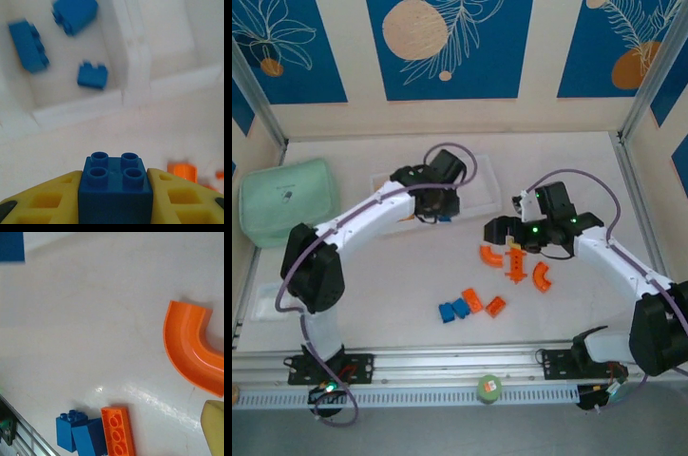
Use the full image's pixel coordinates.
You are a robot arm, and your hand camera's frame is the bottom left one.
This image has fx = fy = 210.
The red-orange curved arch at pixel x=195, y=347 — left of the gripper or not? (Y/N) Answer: N
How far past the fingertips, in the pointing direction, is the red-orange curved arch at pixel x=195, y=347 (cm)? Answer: about 8.6 cm
